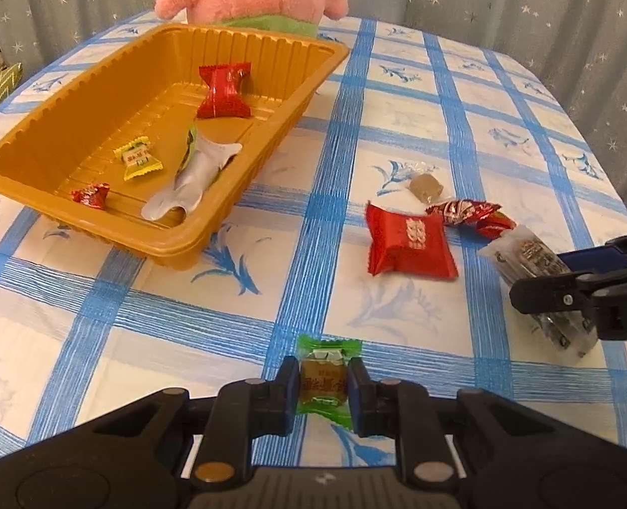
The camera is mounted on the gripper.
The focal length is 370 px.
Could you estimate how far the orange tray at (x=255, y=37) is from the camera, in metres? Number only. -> 0.322
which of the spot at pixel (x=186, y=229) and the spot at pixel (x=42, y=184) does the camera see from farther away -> spot at pixel (x=42, y=184)
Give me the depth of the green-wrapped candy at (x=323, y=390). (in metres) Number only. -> 0.141
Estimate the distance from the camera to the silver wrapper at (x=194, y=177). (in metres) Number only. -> 0.242
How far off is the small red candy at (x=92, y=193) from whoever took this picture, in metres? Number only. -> 0.229
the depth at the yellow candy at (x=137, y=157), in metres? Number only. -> 0.266
